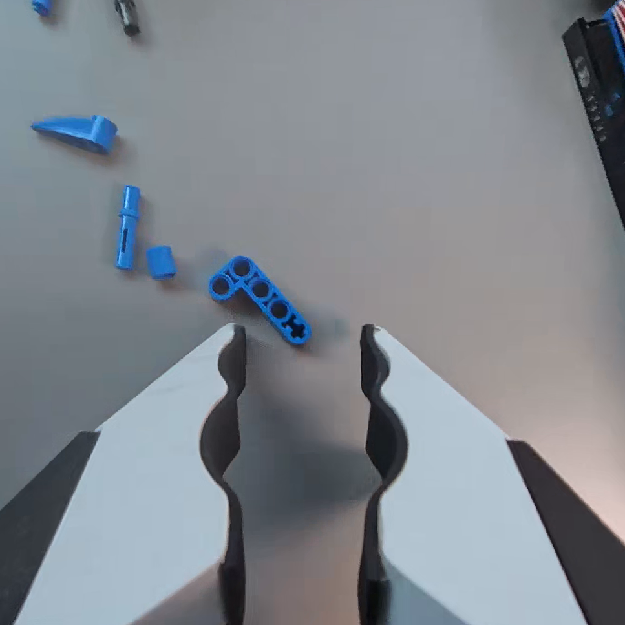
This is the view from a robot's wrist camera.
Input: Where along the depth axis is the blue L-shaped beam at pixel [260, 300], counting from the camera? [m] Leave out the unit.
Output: 0.151
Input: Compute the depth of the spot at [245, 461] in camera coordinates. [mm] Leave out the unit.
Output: 150
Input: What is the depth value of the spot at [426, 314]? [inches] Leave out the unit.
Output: 6.5
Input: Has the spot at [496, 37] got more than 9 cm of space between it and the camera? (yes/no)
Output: Yes
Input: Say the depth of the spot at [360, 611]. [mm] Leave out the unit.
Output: 144
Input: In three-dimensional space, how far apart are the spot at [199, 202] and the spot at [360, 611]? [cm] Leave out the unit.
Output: 13.1
